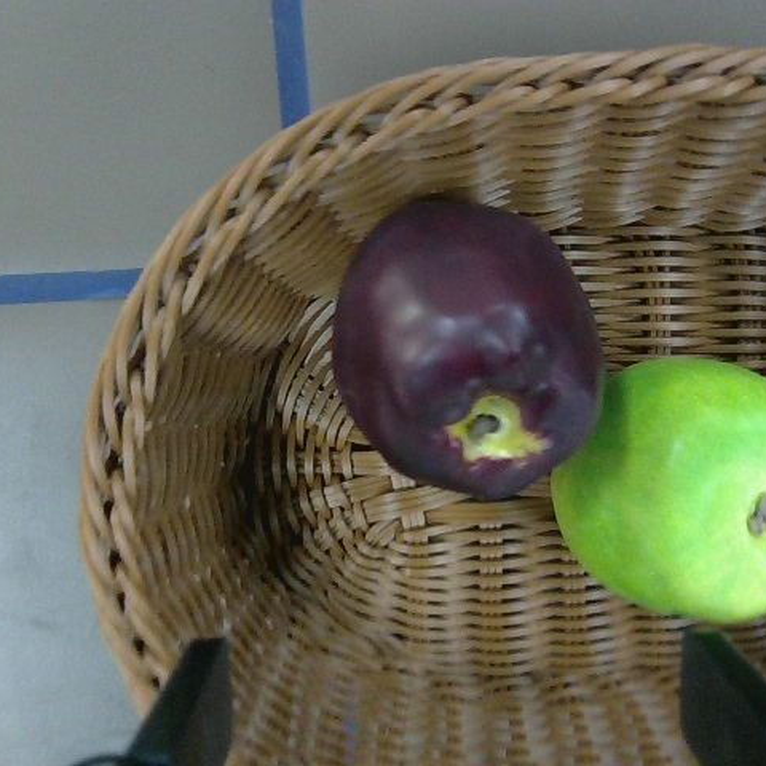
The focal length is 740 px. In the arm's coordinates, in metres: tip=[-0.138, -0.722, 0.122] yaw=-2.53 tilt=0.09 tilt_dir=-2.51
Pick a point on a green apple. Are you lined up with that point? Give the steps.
Green apple: at (699, 503)
Spot straight below the gripper: (404, 511)
Gap right in the picture ≈ 0.074 m
Gap up in the picture ≈ 0.019 m
Picture right, in the arm's axes = (cos(yaw), sin(yaw)) = (cos(-2.53), sin(-2.53)) = (-0.819, -0.574)
Picture up, in the arm's axes = (-sin(yaw), cos(yaw)) = (0.574, -0.819)
Move = gap right × picture right + gap up × picture up = 0.074 × (-0.819, -0.574) + 0.019 × (0.574, -0.819) = (-0.050, -0.058) m
New position = tip + move = (-0.138, -0.722) + (-0.050, -0.058) = (-0.188, -0.780) m
Distance to move = √((-0.050)² + (-0.058)²) = 0.077 m
Lined up (within 0.02 m)? 0.077 ≥ 0.02, so no
